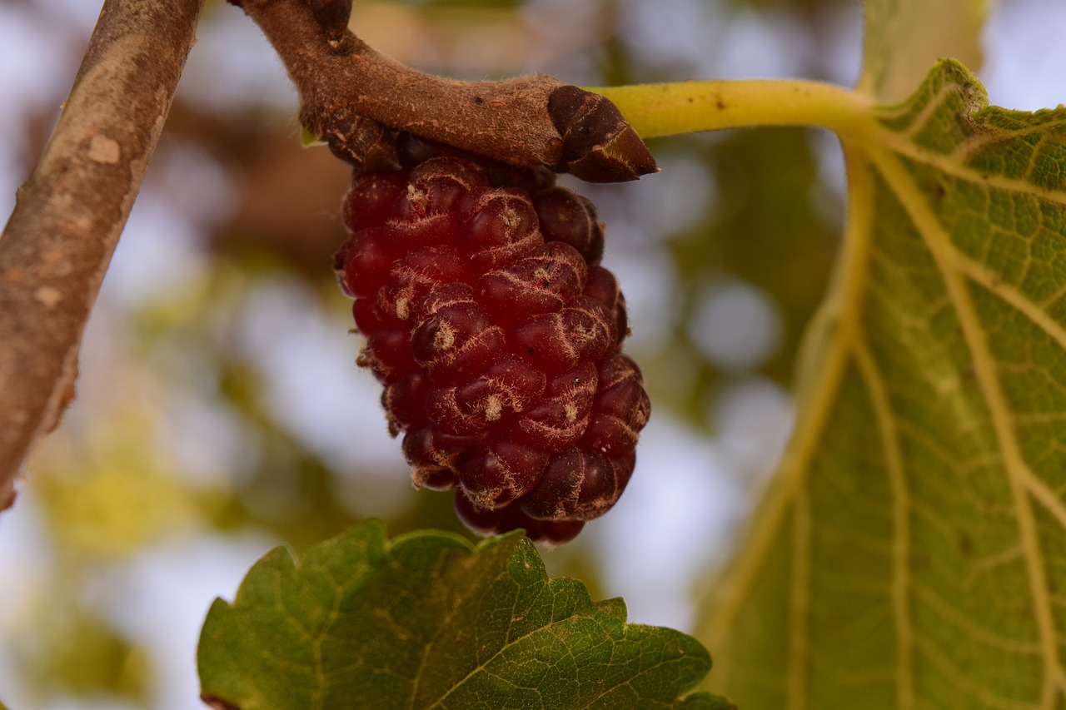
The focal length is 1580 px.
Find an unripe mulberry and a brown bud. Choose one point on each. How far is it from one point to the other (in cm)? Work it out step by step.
Unripe mulberry: pixel (495, 337), depth ≈ 8.2 cm
Brown bud: pixel (597, 137), depth ≈ 8.2 cm
Offset across the image ≈ 1.2 cm
Depth offset = 8.2 - 8.2 = 0.0 cm
Distance = sqrt(offset across the image^2 + depth offset^2) = sqrt(1.2^2 + 0.0^2) = 1.2 cm
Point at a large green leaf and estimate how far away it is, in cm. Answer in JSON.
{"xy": [437, 633], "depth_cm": 7.9}
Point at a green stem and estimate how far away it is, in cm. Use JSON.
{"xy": [739, 106], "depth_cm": 9.0}
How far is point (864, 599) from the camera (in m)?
0.117
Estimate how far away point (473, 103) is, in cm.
8.4
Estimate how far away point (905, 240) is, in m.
0.106
